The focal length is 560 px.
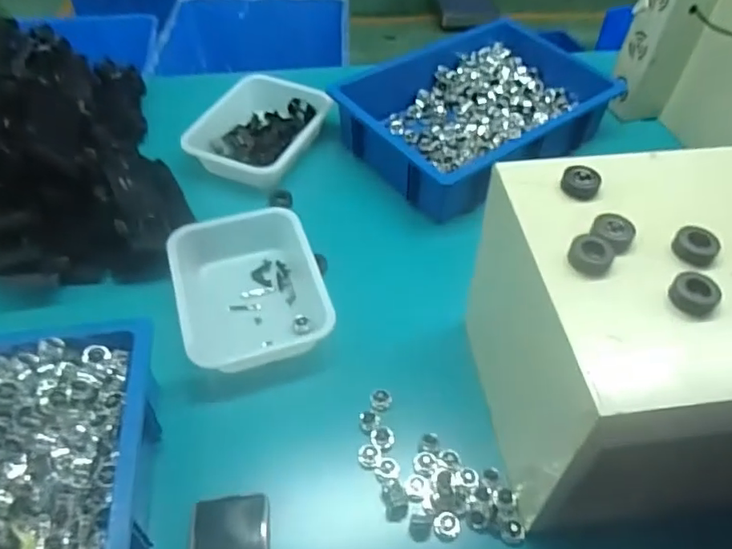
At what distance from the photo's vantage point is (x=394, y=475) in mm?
638

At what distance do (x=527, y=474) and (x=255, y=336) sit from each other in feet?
1.278

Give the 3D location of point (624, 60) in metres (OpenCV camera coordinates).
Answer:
(0.539, -0.445, 1.146)

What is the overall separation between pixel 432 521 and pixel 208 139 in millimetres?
762

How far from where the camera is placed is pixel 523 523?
23.74 inches

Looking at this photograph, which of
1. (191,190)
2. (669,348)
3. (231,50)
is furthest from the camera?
(231,50)

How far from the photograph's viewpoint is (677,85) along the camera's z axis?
3.754 feet

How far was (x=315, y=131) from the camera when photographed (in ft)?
3.458

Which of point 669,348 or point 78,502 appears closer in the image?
point 669,348

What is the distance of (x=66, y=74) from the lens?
43.54 inches

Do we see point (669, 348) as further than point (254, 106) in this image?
No

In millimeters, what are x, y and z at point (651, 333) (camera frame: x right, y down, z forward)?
(233, 48, 447)

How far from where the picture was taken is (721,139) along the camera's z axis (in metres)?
1.058

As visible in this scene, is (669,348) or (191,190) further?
(191,190)

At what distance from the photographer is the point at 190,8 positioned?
1861mm

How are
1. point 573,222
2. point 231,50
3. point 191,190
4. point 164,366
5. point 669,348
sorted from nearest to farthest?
point 669,348 → point 573,222 → point 164,366 → point 191,190 → point 231,50

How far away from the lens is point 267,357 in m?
0.756

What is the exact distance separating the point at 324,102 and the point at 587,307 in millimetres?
763

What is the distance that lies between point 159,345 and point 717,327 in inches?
26.78

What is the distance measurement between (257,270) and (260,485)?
30.6 centimetres

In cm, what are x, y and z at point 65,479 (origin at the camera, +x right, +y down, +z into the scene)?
(-29.3, 20.1, 56.9)

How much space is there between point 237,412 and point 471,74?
32.65 inches

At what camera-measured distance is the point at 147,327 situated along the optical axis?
65.8 centimetres
